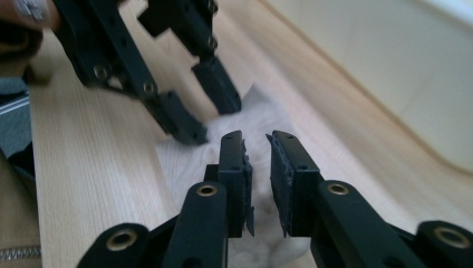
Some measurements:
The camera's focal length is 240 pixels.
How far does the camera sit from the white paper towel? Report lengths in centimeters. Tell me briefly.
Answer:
Maybe 15.6 cm.
